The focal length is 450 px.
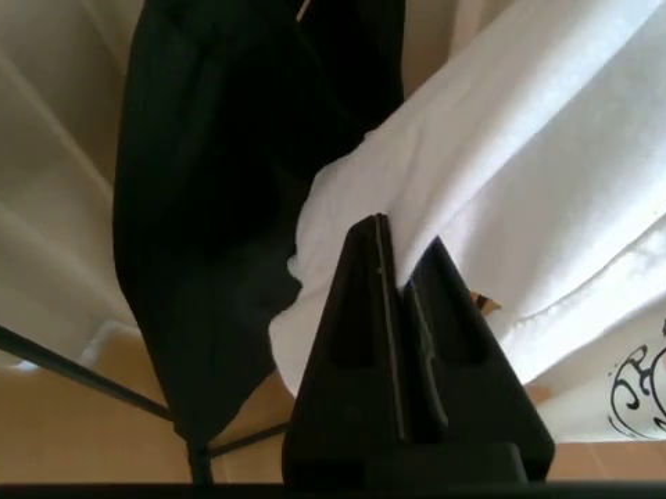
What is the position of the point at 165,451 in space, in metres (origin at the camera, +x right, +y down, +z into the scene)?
(-0.396, 0.480, 1.078)

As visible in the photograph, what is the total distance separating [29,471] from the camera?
108.6 centimetres

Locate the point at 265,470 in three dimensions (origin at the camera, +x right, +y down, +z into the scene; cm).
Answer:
(-15.4, 51.3, 103.9)

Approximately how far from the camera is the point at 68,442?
110.9 cm

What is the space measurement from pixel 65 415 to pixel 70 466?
0.127 m

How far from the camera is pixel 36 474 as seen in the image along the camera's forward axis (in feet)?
3.532

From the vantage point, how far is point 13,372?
121.7cm

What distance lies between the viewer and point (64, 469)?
107.9cm

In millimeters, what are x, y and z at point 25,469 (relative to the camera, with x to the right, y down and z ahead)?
(-727, 522, 1089)

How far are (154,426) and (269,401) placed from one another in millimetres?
284

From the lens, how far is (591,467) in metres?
0.995

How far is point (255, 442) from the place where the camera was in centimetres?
107.1

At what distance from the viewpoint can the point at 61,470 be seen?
3.541 ft

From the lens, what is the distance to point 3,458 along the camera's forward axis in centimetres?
111.0
